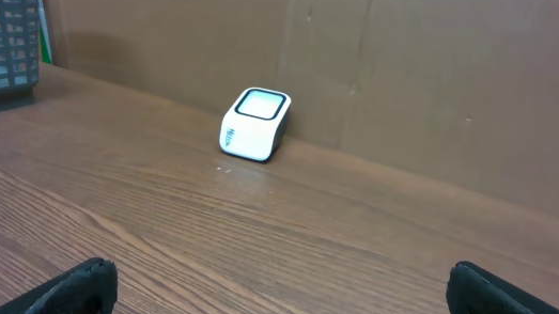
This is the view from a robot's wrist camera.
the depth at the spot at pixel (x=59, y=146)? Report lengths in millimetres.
524mm.
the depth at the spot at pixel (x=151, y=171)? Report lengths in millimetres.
497mm.
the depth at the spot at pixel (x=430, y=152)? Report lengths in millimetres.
583mm.
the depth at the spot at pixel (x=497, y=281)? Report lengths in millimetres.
78mm.
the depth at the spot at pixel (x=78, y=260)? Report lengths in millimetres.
333mm.
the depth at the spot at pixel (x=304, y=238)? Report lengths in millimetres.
404mm.
